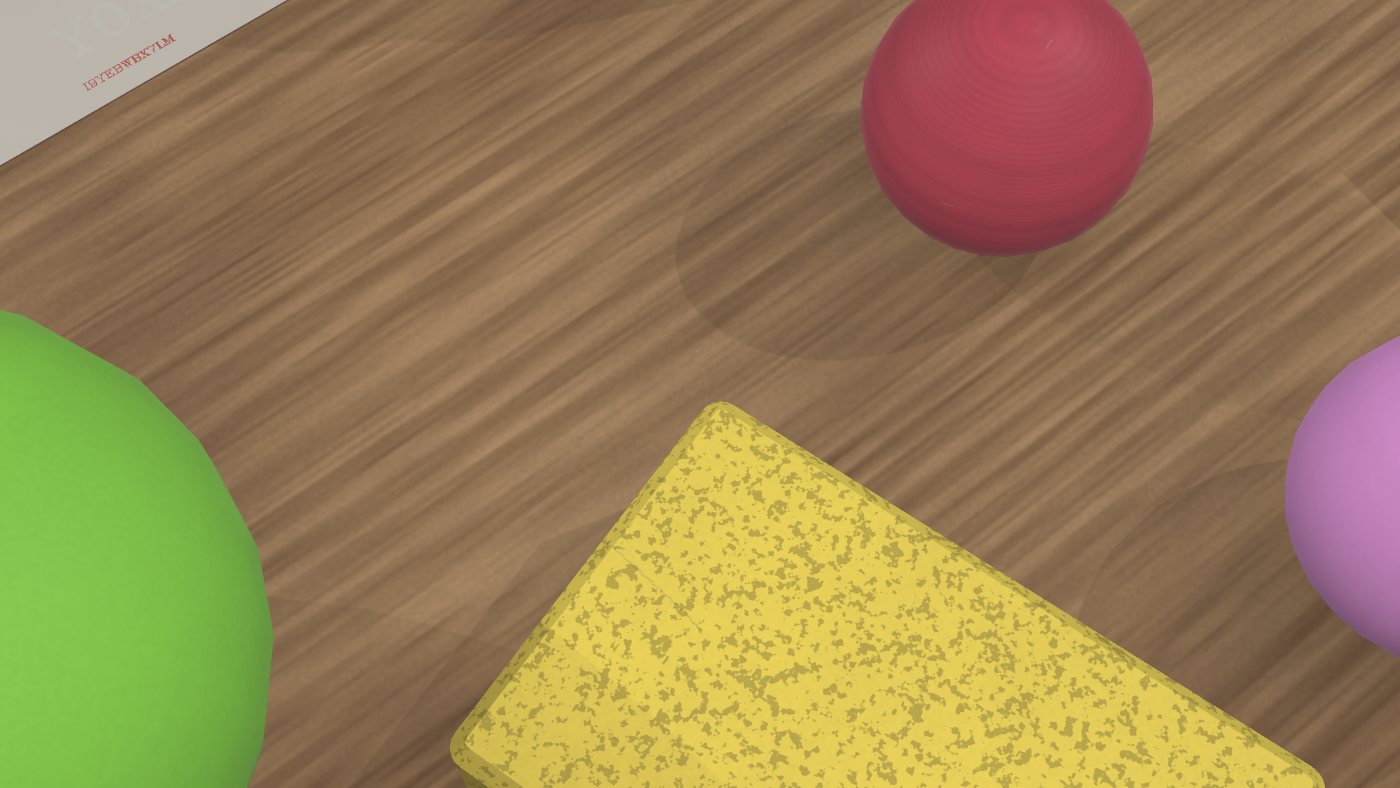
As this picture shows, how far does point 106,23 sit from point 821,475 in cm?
96.9

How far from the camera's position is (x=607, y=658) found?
199mm

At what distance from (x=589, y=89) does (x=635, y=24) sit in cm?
1.4

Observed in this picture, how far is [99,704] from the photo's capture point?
16.0 centimetres

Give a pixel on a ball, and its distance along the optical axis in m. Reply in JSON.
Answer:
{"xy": [1006, 119], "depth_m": 0.219}

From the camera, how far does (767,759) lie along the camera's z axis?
0.636ft

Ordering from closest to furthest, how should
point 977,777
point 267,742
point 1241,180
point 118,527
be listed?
point 118,527, point 977,777, point 267,742, point 1241,180

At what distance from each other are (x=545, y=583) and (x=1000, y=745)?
6.6 centimetres

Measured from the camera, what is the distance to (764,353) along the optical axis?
0.802 ft

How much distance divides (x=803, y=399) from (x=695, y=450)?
3.5cm

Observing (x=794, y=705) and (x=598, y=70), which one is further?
(x=598, y=70)

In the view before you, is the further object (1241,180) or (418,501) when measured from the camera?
(1241,180)

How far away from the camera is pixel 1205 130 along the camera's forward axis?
261 mm

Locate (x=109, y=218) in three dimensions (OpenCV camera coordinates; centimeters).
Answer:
(-8.7, -2.6, 25.4)

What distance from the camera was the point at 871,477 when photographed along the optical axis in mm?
236

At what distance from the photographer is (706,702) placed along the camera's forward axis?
0.197 m

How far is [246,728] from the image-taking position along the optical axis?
0.181m

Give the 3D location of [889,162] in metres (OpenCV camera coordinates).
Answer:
(0.025, -0.031, 0.231)
